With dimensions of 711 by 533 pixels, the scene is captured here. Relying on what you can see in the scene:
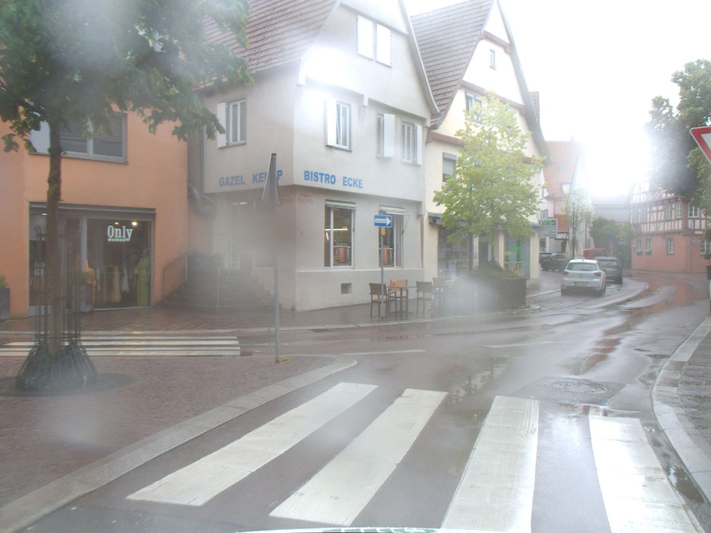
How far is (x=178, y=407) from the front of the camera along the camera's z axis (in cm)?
720

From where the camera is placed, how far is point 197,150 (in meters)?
23.4

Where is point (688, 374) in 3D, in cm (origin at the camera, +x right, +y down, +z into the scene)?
(442, 137, 964)

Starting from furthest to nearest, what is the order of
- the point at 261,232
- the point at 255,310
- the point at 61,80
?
the point at 261,232 > the point at 255,310 > the point at 61,80

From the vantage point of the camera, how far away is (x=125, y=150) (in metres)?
20.9

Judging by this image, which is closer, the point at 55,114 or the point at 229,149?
the point at 55,114

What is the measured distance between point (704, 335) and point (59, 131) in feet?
41.3

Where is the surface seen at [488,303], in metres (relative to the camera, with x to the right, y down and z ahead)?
(4.15, 1.11, 22.49)

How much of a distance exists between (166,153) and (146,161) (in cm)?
77

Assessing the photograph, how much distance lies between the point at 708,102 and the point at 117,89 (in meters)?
34.8

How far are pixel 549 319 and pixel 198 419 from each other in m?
13.5

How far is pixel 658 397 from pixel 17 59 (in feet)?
25.7

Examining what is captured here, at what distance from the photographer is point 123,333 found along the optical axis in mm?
15883

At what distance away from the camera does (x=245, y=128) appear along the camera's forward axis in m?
21.9

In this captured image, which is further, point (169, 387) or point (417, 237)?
point (417, 237)

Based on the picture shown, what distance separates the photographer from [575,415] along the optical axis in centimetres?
759

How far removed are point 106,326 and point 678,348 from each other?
1209cm

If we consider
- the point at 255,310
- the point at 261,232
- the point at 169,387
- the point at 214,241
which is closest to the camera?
the point at 169,387

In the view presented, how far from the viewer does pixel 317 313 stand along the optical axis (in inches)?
834

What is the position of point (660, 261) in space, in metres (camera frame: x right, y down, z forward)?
(24.87, -0.38, 59.02)

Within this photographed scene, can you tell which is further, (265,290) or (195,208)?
(195,208)

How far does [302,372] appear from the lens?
9.73 m

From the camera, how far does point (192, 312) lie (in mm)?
19912
